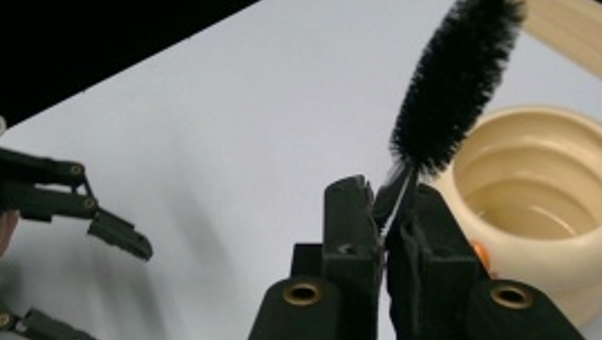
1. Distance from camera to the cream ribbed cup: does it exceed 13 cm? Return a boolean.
true
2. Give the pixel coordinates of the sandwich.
There isn't a sandwich in this view.
